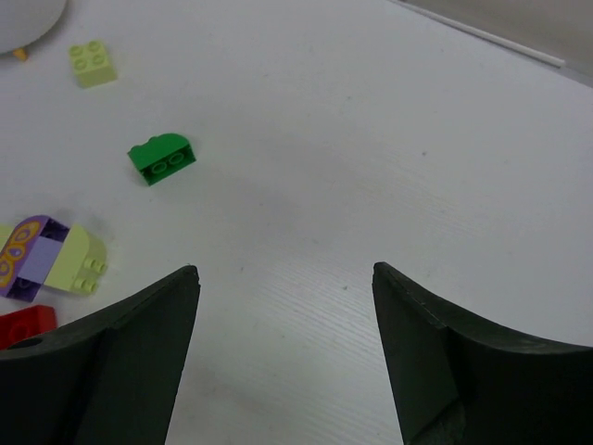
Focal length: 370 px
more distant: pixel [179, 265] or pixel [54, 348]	Pixel [179, 265]
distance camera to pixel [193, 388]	10.7 in
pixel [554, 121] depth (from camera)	15.0 in
